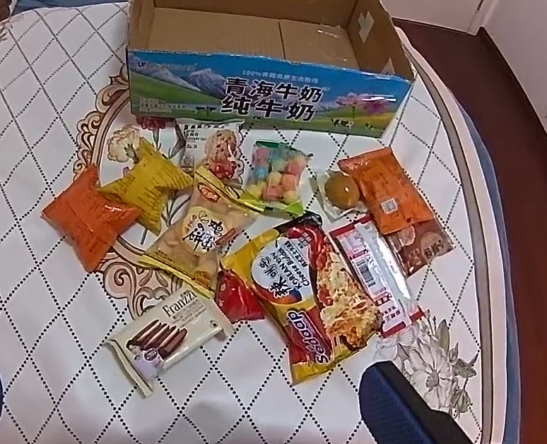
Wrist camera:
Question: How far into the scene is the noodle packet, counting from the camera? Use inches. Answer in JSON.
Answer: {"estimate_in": 18.0}

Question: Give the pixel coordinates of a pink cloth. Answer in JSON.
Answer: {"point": null}

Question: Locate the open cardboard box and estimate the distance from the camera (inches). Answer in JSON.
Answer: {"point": [264, 39], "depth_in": 24.6}

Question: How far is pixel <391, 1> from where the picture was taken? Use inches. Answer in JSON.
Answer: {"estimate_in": 76.1}

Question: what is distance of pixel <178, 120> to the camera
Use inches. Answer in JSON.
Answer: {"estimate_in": 20.7}

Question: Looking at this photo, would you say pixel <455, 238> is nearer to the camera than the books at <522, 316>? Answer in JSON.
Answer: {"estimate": null}

